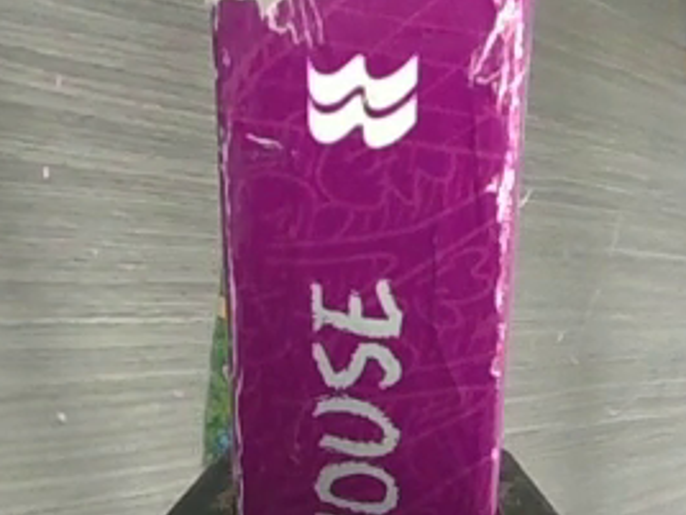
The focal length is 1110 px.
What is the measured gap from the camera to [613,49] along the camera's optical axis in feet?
1.938

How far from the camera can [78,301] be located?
1.081 feet

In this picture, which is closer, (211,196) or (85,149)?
(85,149)

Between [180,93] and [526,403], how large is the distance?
0.789ft

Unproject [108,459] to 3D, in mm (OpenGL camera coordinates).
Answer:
(-71, -62, -335)

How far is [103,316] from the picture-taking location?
337mm

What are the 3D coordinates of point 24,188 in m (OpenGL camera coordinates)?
(-0.090, 0.019, -0.317)

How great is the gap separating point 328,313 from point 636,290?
1.787 feet

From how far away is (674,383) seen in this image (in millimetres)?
642

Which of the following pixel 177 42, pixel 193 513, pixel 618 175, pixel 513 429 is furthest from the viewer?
pixel 618 175

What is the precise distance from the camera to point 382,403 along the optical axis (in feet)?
0.291

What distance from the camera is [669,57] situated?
0.642 meters

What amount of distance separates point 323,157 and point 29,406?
0.255 meters

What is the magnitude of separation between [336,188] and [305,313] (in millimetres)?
11

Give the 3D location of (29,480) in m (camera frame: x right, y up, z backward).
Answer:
(-0.089, -0.064, -0.314)

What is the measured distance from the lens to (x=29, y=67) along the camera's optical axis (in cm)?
32.1

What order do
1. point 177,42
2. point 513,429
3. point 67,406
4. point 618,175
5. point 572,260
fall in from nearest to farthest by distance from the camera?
point 67,406 → point 177,42 → point 513,429 → point 572,260 → point 618,175

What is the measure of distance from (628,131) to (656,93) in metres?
0.043

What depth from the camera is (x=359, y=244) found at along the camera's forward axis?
8.4 cm

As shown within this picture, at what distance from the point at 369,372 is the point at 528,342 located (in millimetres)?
440

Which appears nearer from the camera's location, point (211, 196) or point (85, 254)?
point (85, 254)

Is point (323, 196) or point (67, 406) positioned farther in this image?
point (67, 406)

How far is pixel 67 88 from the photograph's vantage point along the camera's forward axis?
0.331 m
